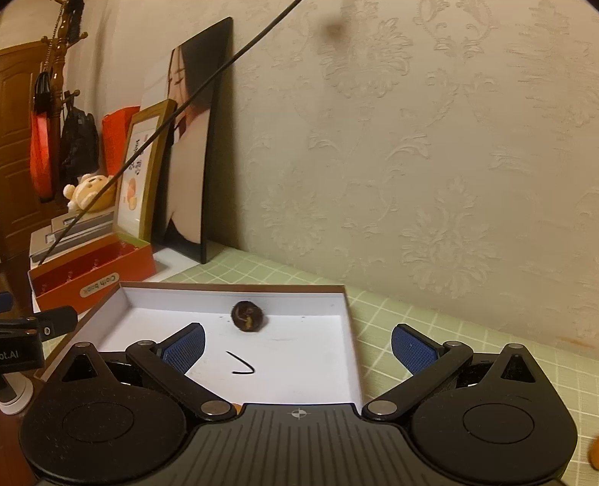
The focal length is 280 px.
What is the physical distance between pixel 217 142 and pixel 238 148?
6.7cm

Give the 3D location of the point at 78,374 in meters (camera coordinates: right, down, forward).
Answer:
(-0.069, 0.040, 0.062)

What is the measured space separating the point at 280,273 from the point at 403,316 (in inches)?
8.30

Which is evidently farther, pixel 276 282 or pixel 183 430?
pixel 276 282

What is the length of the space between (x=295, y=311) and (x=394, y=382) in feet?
0.51

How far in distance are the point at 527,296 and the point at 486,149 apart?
19.7 cm

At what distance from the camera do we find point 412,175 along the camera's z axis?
0.35 m

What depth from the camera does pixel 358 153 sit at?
15.08 inches

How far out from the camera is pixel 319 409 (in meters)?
0.06

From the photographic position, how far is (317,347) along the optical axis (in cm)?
30.6

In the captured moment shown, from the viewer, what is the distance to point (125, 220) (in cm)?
63.3

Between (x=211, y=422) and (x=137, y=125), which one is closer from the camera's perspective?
(x=211, y=422)

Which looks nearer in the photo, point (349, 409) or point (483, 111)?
point (349, 409)

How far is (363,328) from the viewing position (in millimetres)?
337

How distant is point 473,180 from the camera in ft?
0.98

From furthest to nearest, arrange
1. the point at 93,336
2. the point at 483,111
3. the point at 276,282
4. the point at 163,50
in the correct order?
1. the point at 163,50
2. the point at 276,282
3. the point at 93,336
4. the point at 483,111

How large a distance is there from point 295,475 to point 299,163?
0.45m

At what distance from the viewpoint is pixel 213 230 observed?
0.64 meters

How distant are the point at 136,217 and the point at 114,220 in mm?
193

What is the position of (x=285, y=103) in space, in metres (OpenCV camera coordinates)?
(-0.022, -0.229, 0.427)

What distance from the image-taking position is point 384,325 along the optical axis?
1.111ft

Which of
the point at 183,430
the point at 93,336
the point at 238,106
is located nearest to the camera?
the point at 183,430

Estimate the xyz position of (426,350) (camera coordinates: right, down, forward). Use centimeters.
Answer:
(4.9, 4.1, 9.6)
